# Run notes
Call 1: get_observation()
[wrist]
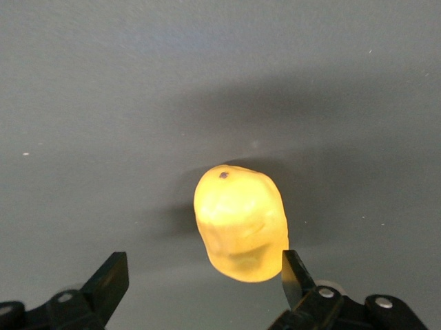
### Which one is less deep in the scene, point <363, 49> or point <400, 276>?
point <363, 49>

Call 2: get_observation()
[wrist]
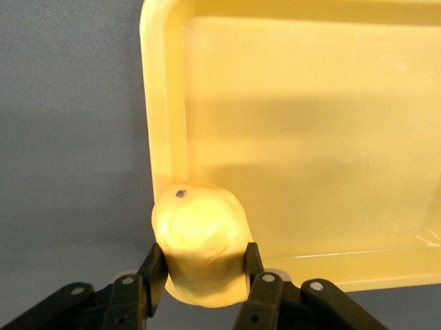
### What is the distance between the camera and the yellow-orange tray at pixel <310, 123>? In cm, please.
21.7

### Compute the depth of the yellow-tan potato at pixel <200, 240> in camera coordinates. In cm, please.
13.7

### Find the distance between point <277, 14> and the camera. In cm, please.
17.6

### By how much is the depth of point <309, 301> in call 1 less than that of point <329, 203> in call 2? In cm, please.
15.4

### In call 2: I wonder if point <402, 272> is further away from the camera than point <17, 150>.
yep

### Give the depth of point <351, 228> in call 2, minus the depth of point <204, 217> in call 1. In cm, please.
9.6

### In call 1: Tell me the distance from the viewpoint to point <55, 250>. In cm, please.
22.9

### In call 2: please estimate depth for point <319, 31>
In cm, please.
18.8

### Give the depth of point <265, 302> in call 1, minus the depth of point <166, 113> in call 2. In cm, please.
8.7

